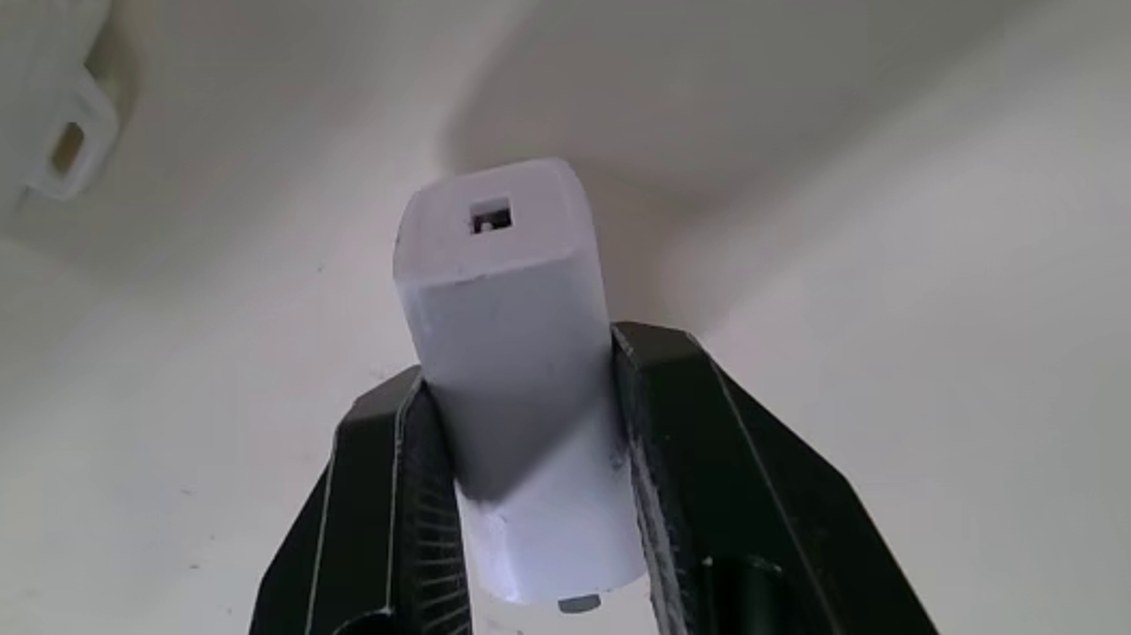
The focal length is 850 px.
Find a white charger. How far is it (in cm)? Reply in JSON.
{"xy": [503, 331], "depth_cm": 8.6}
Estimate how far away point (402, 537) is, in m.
0.069
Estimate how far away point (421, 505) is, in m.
0.077
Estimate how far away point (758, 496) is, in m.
0.068
